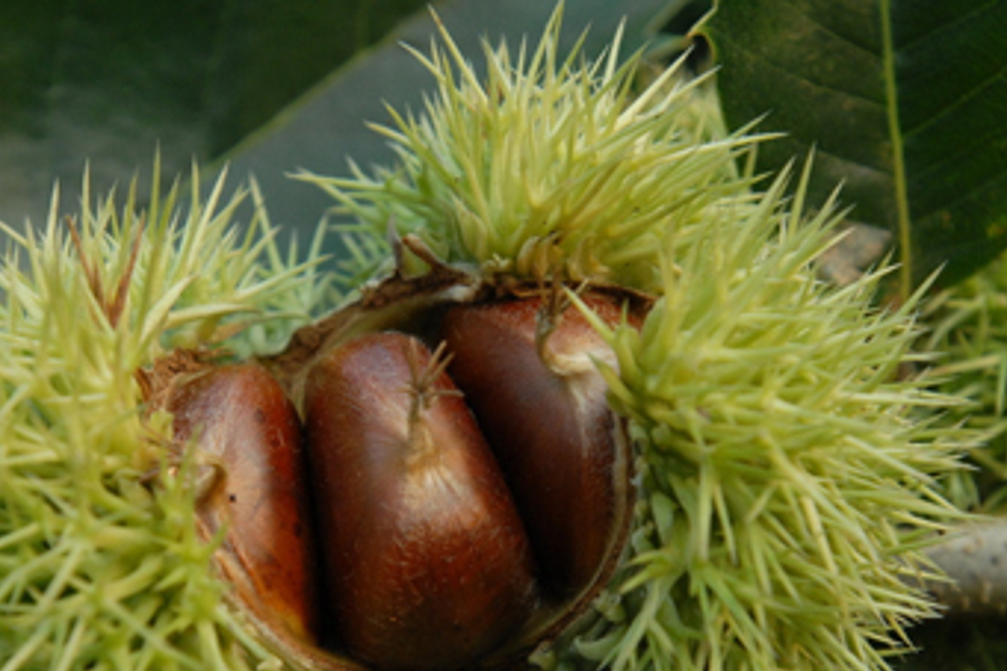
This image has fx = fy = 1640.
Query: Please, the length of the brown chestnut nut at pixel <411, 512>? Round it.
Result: About 0.03 m.
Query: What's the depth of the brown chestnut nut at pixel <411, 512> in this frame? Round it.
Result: About 0.13 m.
